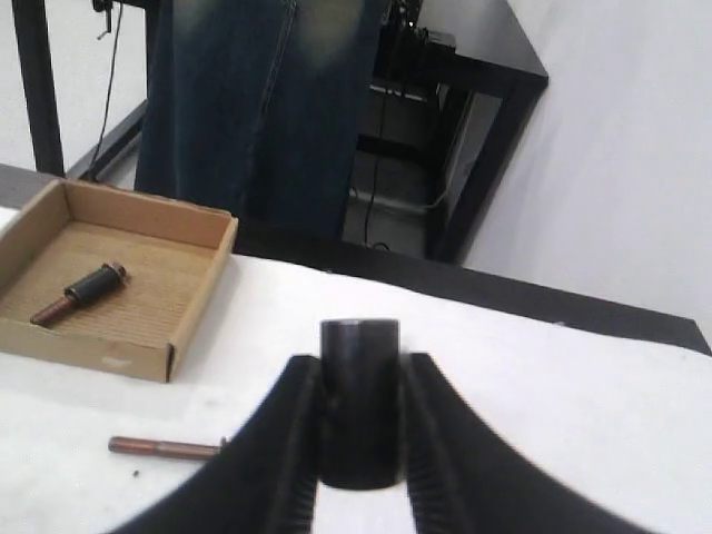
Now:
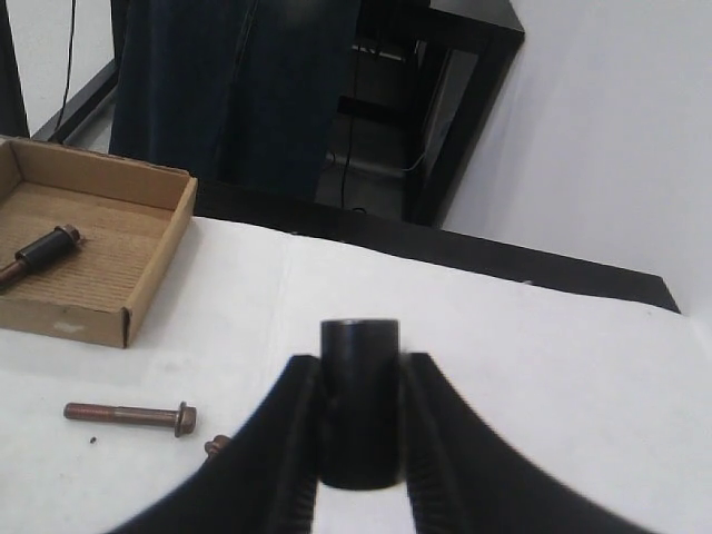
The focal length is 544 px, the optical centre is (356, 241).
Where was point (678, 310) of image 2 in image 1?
[710, 354]
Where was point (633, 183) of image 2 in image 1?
[662, 226]
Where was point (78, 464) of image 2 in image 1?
[122, 498]
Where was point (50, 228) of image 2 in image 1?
[98, 265]
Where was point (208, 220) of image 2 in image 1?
[246, 258]
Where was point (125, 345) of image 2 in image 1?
[167, 380]
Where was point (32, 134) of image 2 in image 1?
[67, 169]
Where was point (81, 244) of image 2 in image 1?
[126, 280]
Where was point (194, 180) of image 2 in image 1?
[235, 220]
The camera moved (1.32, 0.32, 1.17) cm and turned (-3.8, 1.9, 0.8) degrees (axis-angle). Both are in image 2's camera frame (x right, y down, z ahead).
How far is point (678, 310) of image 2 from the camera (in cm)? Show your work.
Same point in image 1: (710, 354)
Lens distortion: small
With the camera's turn undone = (710, 354) rotated by (3.8, -1.9, -0.8) degrees = (682, 310)
Parallax in x = 682 - 678 = 4 px, too small to triangulate
Depth by eye ≈ 54.0 cm
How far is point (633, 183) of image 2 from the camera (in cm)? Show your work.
Same point in image 1: (662, 226)
Lens distortion: small
With the camera's turn undone = (662, 226) rotated by (3.8, -1.9, -0.8) degrees = (639, 186)
Parallax in x = 639 - 633 = 6 px, too small to triangulate
Depth by eye ≈ 67.0 cm
